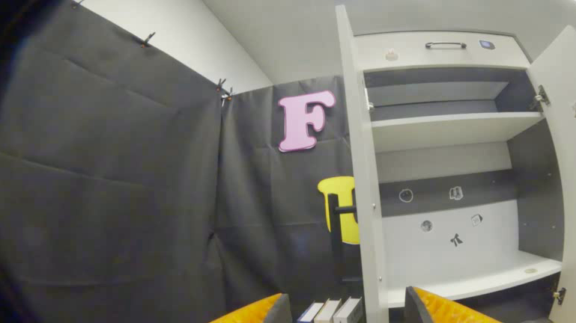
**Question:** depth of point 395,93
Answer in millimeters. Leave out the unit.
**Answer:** 675

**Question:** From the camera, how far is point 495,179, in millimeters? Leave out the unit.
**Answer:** 598

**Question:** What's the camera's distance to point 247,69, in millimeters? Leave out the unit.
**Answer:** 2460

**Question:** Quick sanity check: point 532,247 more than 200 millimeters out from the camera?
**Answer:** Yes

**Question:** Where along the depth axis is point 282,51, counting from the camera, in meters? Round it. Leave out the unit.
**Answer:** 2.55

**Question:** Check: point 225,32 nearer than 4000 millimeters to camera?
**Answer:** Yes

